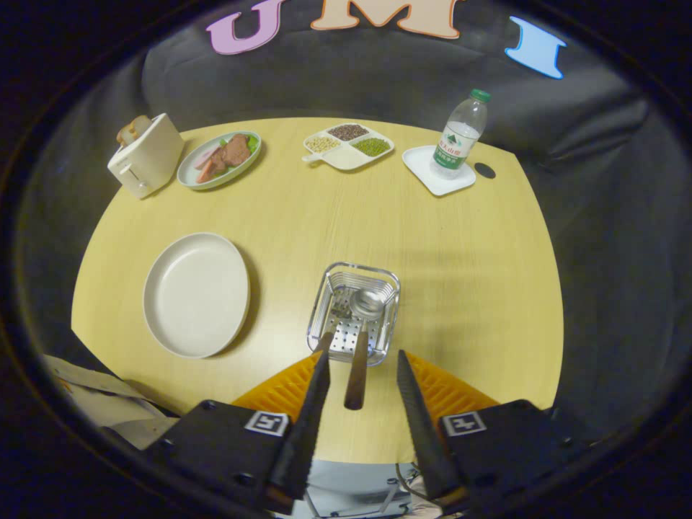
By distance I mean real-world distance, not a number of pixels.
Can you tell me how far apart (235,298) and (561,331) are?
0.556 meters

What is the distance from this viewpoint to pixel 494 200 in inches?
15.50

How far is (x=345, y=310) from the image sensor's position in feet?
0.981

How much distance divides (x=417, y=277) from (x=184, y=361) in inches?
15.78

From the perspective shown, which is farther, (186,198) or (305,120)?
(305,120)

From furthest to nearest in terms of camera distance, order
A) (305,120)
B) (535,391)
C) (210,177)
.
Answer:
1. (305,120)
2. (210,177)
3. (535,391)

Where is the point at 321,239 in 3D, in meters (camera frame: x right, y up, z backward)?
(-0.037, 0.035, -0.359)

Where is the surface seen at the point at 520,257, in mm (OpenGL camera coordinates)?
(309, 7, -338)

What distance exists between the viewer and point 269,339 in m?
0.296

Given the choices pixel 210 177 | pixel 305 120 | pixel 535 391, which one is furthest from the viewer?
pixel 305 120

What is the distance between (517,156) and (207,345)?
90.1 cm

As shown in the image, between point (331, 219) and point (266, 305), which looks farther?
point (331, 219)

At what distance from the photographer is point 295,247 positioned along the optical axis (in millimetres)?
354

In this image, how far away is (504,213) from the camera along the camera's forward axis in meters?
0.379

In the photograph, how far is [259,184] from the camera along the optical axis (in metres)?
0.417

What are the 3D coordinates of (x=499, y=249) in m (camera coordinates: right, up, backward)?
(0.264, 0.024, -0.346)

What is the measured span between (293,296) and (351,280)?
10.3 centimetres

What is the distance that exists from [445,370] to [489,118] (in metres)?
0.683

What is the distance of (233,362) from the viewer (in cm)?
28.2

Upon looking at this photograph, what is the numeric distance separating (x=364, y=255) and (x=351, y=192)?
0.456 feet

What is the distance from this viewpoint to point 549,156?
1.457 ft

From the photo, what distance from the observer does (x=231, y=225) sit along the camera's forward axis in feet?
1.234
